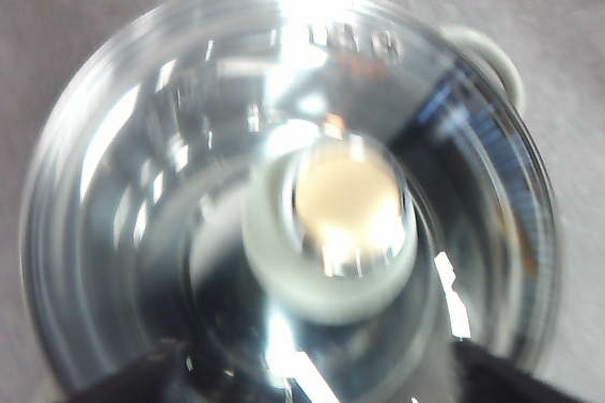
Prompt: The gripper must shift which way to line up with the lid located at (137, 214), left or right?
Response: left

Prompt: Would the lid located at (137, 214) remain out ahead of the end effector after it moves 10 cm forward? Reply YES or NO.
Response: YES

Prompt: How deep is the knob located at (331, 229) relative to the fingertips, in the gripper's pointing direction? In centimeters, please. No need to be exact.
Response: 5

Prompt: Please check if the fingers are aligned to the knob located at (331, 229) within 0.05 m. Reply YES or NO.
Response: YES

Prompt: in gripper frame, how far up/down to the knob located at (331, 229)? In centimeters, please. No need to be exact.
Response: up 2

